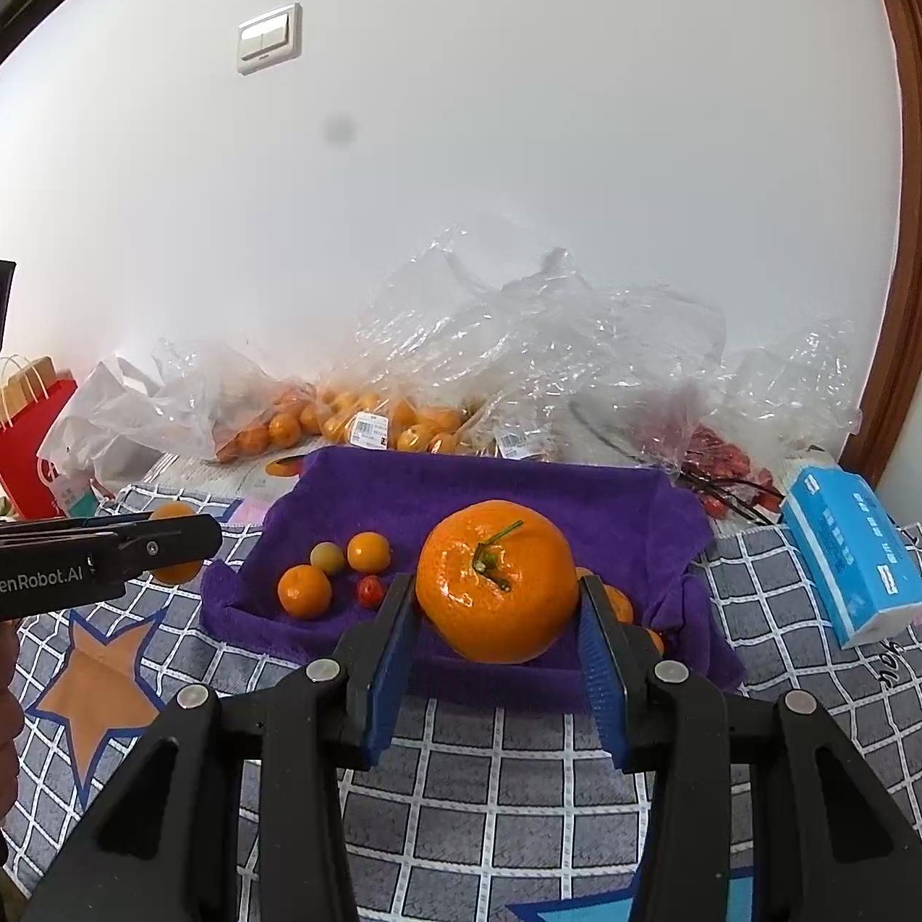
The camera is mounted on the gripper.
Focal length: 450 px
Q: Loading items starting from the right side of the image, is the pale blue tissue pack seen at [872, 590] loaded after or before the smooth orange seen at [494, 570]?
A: before
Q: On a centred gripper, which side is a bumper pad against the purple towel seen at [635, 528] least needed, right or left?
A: left
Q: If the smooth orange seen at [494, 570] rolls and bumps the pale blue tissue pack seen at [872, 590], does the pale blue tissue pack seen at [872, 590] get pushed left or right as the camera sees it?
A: right
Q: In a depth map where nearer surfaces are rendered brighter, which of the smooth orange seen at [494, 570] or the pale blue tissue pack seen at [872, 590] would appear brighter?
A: the smooth orange
